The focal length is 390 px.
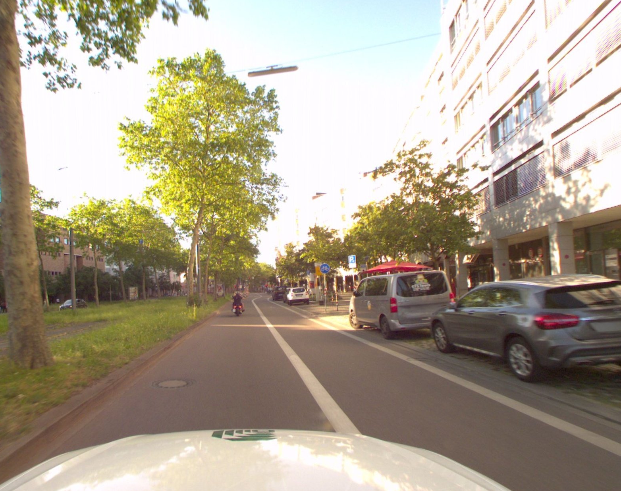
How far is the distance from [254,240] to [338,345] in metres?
38.9

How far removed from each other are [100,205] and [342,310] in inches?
1086

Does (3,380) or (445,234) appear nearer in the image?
(3,380)

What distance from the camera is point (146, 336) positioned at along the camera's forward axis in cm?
1057

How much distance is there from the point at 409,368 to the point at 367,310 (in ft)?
17.2

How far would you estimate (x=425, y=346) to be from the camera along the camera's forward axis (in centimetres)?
1017

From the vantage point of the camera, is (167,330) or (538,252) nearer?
(167,330)

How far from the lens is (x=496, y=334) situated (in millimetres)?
6849

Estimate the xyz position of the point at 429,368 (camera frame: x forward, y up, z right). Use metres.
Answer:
(7.49, -2.28, 2.11)

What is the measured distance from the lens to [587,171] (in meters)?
17.4

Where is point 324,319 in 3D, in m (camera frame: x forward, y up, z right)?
(19.99, -3.80, 0.54)

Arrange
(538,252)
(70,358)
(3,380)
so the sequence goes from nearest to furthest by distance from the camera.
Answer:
(3,380) → (70,358) → (538,252)

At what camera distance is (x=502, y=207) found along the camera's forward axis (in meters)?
24.6

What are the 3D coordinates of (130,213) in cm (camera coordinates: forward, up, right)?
(4720, 417, -2348)

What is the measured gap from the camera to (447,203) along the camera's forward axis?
2307 cm

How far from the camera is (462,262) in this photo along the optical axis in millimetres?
32022

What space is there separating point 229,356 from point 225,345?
80.0 inches

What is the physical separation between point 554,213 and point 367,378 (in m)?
16.4

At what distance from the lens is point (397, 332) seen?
10.7m

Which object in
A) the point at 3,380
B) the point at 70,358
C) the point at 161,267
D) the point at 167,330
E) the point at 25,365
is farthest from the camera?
the point at 161,267

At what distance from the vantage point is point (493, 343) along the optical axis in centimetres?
715

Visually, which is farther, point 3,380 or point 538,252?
point 538,252

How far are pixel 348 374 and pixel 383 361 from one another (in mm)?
1548
